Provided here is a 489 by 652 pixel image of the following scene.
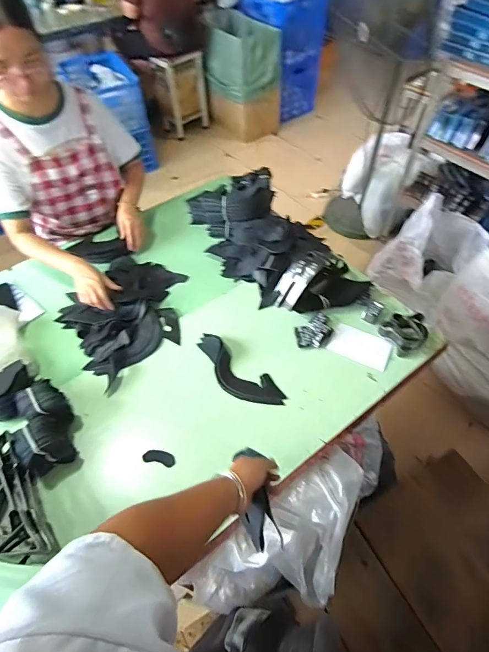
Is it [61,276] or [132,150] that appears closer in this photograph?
[61,276]

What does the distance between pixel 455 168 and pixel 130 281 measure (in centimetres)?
177.6

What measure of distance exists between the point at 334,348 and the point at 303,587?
559 mm

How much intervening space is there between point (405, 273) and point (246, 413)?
1200 mm

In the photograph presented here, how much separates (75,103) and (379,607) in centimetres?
185.0

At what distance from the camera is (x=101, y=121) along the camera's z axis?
1172 millimetres

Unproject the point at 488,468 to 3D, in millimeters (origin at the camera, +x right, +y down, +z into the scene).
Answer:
(989, 577, 1417)

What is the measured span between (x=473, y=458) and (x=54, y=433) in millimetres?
1523

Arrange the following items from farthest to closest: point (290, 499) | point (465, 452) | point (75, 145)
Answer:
point (465, 452), point (75, 145), point (290, 499)

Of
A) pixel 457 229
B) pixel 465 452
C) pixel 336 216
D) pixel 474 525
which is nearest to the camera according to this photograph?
pixel 474 525

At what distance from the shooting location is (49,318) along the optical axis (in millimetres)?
1064

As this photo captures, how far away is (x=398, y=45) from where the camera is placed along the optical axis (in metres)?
1.73

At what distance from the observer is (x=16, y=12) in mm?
861

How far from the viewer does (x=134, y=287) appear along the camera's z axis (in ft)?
3.61

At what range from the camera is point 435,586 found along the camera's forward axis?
1222 mm

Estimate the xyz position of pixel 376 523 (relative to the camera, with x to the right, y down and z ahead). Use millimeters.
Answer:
(524, 782, 1393)

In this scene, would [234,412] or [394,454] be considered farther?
[394,454]

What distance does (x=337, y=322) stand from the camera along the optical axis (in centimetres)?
101.3

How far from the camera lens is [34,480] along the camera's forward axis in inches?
30.30

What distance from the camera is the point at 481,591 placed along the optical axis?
1.15 meters

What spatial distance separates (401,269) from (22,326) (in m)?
1.53

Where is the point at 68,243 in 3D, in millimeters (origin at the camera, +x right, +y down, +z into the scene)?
(-586, -275, 1251)

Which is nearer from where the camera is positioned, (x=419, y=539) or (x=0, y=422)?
(x=0, y=422)
